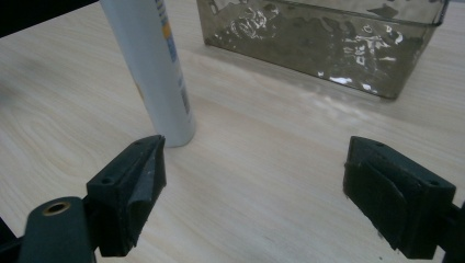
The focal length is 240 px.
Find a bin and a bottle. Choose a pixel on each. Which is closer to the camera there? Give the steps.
Bin: at (324, 44), depth ≈ 23.8 cm
Bottle: at (154, 66), depth ≈ 16.1 cm
Compare the depths: 16.1 < 23.8
Answer: bottle
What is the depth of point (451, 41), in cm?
31.0
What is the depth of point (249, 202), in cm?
17.6
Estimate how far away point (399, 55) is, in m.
0.20
